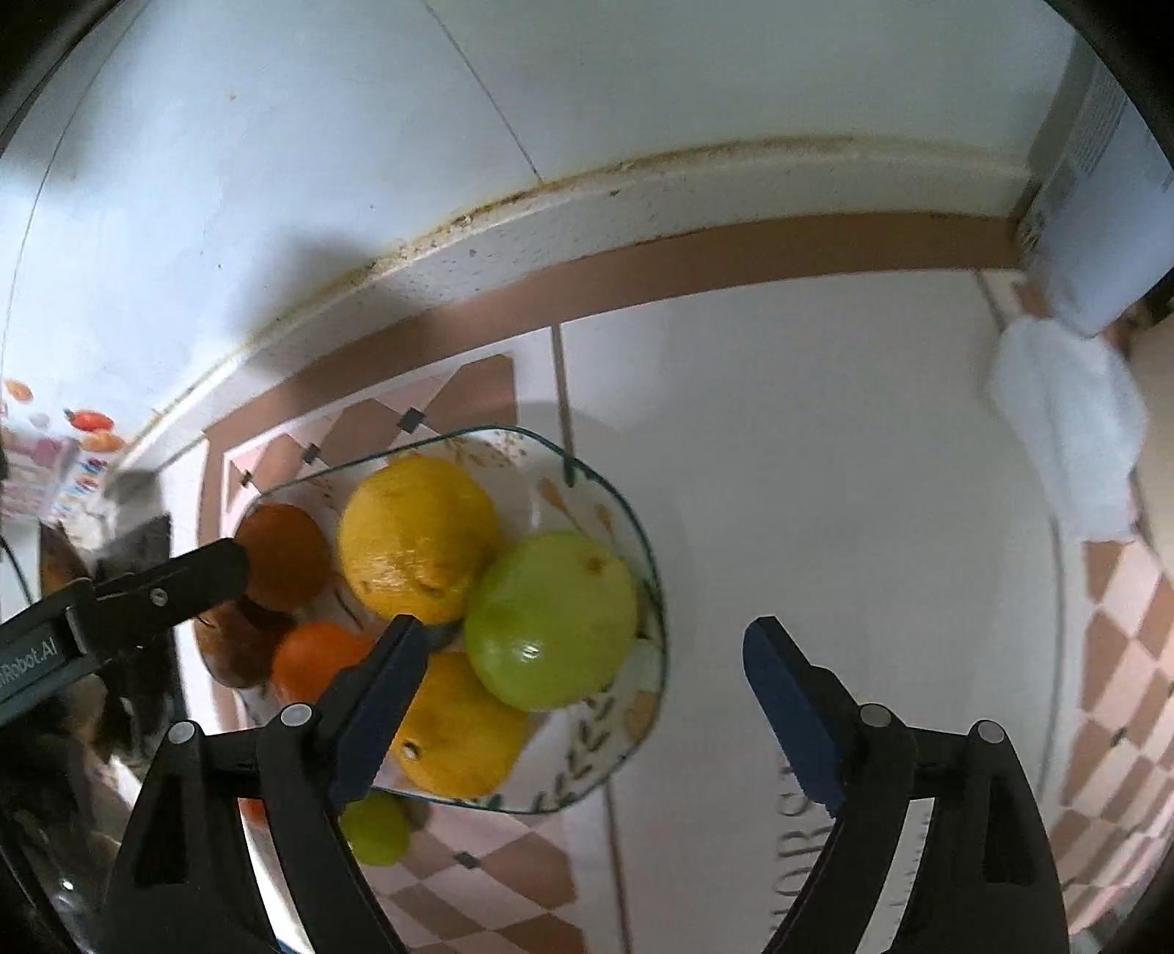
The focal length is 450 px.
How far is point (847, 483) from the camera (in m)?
0.16
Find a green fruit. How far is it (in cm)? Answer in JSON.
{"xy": [375, 826], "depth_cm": 16.0}
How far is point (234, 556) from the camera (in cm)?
11.2
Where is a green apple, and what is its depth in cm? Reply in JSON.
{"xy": [551, 617], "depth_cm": 12.3}
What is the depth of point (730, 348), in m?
0.18
